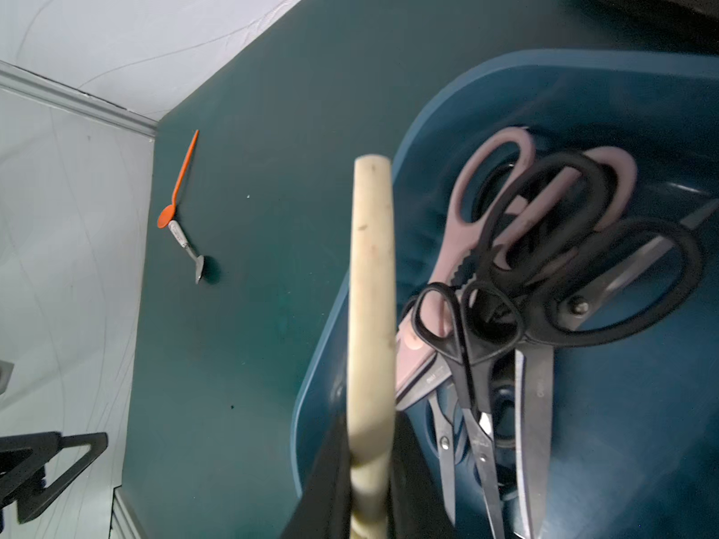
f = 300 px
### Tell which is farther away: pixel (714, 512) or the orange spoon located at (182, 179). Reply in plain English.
Of pixel (714, 512) and the orange spoon located at (182, 179), the camera is farther from the orange spoon located at (182, 179).

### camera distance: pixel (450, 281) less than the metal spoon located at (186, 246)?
yes

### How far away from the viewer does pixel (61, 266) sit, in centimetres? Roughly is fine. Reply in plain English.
Measured from the camera, pixel (61, 266) is 55 cm away.

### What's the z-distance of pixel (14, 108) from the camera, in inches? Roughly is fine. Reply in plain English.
Pixel (14, 108) has a depth from the camera of 20 in.

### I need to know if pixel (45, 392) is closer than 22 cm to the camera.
no

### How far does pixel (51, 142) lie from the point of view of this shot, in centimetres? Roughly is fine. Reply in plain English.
Looking through the camera, pixel (51, 142) is about 54 cm away.

